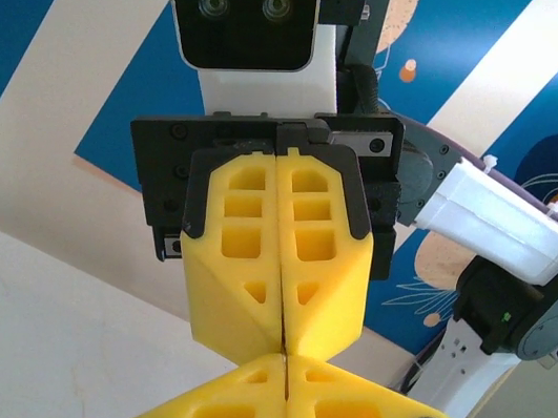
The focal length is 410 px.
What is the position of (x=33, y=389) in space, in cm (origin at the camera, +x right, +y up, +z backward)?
(-25.0, -18.3, -41.1)

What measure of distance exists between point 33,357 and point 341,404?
18.89 inches

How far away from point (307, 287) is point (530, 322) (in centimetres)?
35.3

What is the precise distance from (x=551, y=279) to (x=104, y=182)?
1.917ft

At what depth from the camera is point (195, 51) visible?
12.9cm

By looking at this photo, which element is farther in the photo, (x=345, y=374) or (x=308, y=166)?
(x=308, y=166)

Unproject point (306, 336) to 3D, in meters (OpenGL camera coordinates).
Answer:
(0.006, -0.028, -0.089)

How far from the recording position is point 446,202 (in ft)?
0.913

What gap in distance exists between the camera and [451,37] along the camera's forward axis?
633 millimetres

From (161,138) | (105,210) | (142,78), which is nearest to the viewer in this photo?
(161,138)

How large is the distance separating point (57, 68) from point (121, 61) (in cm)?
8.5

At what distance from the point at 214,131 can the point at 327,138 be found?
0.130 feet

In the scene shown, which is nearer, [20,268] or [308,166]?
[308,166]

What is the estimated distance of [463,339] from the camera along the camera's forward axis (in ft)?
1.379

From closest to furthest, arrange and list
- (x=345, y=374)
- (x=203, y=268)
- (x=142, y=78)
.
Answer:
1. (x=345, y=374)
2. (x=203, y=268)
3. (x=142, y=78)

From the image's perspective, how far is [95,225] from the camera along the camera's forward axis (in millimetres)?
654

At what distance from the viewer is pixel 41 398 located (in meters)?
0.409

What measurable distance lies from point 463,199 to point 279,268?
0.225 metres

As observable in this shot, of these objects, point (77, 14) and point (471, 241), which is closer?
point (471, 241)

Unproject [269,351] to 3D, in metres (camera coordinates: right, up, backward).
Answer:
(-0.002, -0.032, -0.091)

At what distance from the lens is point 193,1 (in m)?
0.119

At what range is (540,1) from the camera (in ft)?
2.082

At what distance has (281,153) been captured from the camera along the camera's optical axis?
0.130 meters
